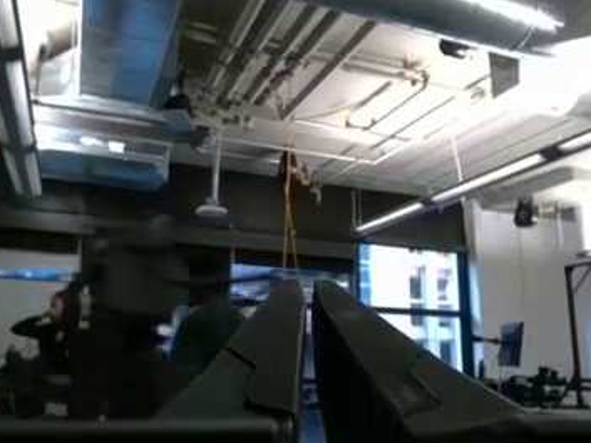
the spot at pixel (x=546, y=325) distance to camera = 16.9 feet.
the spot at pixel (x=235, y=258)-the spot at pixel (x=69, y=15) closer to camera = The spot at pixel (x=69, y=15).
Euclidean the spot at pixel (x=484, y=276)–the spot at pixel (x=370, y=343) = 18.1 feet.
distance from camera to the spot at pixel (x=514, y=213) = 18.1 feet.
the spot at pixel (x=484, y=276) depth (from camera) = 17.3 feet.
the spot at pixel (x=300, y=194) farther than the spot at pixel (x=370, y=343) by = 17.7 feet.
the spot at pixel (x=300, y=194) ↔ the spot at pixel (x=546, y=325) distance = 8.5 feet.
